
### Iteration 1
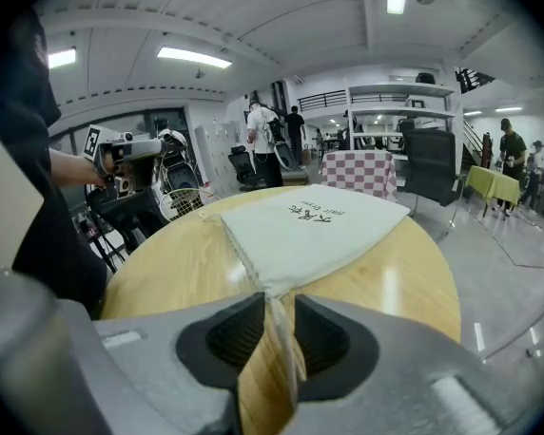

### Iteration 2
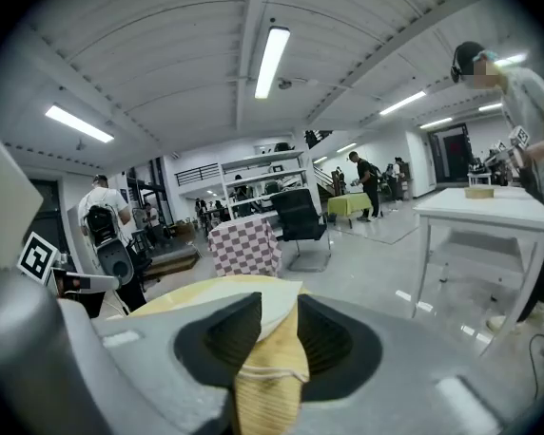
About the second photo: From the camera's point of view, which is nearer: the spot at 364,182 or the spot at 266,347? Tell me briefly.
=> Pretty sure it's the spot at 266,347.
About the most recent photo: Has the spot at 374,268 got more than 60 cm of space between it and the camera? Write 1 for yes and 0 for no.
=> 1
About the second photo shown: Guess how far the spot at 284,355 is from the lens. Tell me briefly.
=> Somewhere near 16.7 cm.
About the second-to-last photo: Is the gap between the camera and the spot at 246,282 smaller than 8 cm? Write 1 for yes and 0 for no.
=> 0
